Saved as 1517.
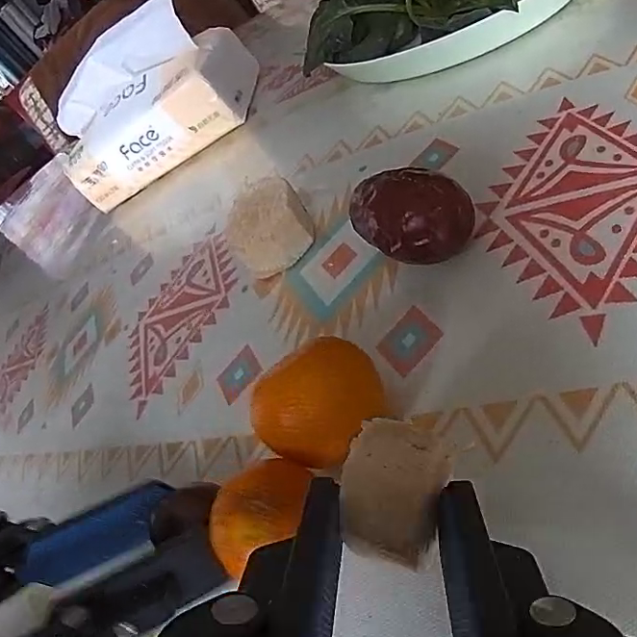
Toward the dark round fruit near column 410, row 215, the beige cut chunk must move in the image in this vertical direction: up.
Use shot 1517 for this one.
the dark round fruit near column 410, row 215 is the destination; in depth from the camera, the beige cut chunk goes farther
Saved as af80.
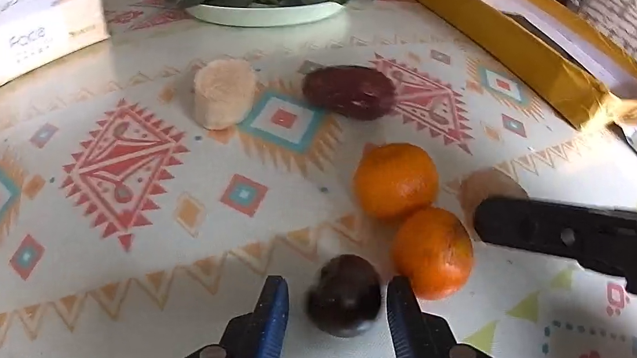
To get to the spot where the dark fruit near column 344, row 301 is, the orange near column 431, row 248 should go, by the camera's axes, 30 mm to the left, 15 mm down and 11 mm back.
